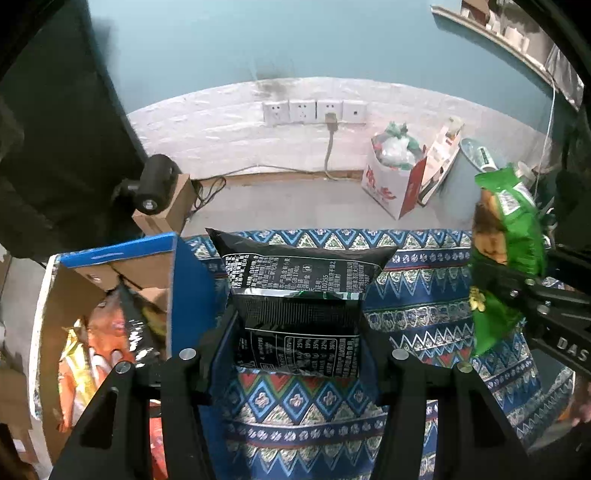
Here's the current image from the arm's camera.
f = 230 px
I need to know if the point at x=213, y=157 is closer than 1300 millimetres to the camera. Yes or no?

yes

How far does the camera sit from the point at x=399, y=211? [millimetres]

735 millimetres

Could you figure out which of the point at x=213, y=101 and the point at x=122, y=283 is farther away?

the point at x=213, y=101

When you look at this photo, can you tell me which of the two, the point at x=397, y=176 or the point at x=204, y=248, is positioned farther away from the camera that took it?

the point at x=397, y=176

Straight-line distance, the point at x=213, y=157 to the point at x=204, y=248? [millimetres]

635 millimetres

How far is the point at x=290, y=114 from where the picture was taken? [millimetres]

678 millimetres

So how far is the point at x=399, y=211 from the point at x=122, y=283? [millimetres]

780 millimetres

